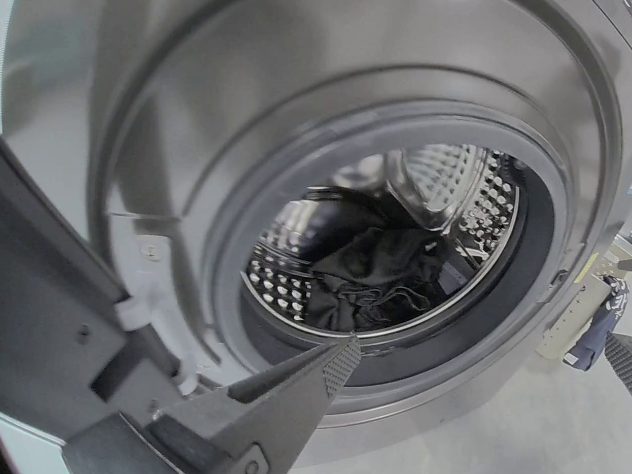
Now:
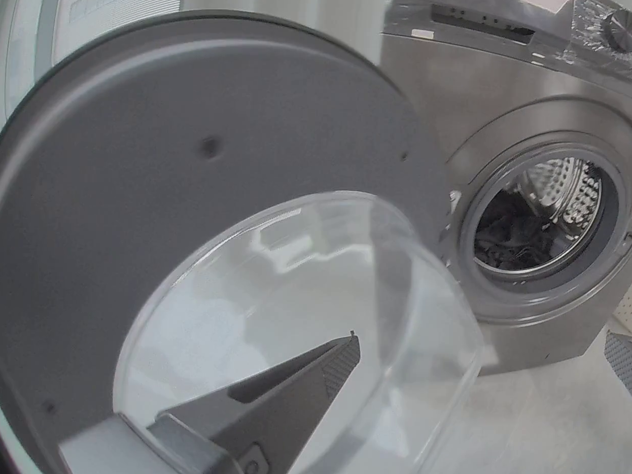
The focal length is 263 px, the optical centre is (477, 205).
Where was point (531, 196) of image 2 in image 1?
[410, 199]
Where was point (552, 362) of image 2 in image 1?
[449, 419]
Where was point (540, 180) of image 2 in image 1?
[430, 174]
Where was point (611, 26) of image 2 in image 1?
out of view
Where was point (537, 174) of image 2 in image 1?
[425, 166]
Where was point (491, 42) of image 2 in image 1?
out of view
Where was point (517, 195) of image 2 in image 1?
[389, 198]
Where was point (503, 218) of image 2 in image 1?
[366, 235]
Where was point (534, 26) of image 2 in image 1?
out of view
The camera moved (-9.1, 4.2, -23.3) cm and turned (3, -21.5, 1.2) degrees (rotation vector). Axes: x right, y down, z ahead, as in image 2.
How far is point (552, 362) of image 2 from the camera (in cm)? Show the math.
Match in image 1: (449, 419)
Lens distortion: too large to triangulate
Estimated depth ~ 67.8 cm
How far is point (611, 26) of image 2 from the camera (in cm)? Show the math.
Match in image 1: out of view, so can't triangulate
Estimated depth ~ 27.3 cm
